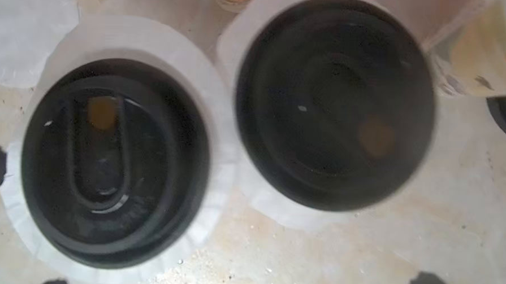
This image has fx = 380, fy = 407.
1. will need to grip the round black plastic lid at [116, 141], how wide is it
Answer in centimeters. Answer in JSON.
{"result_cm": 8.3}
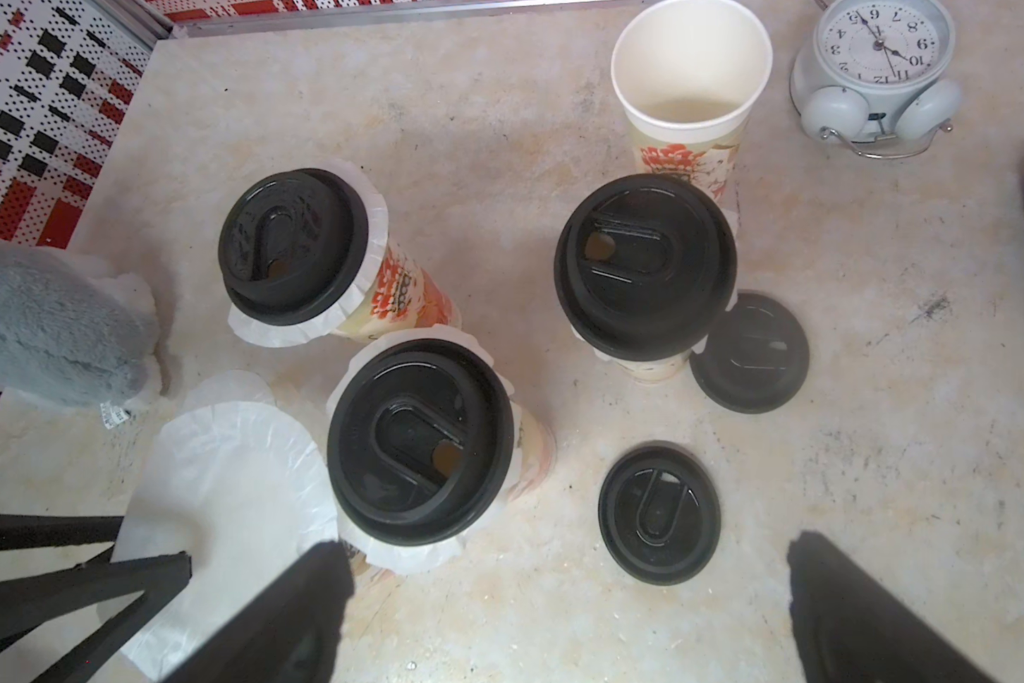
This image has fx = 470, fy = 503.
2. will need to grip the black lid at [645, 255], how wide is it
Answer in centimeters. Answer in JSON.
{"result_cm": 8.1}
